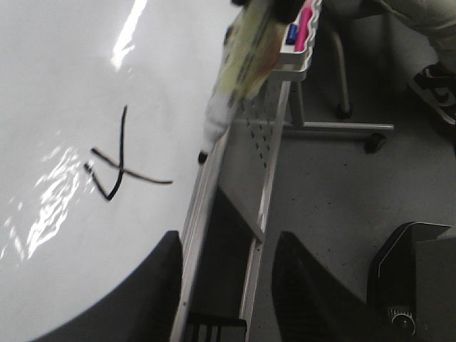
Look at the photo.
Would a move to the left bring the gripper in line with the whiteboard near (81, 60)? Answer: yes
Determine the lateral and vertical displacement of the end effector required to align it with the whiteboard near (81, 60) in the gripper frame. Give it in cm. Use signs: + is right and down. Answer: -10.9, -4.6
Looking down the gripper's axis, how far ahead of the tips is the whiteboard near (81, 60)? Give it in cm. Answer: 18.2
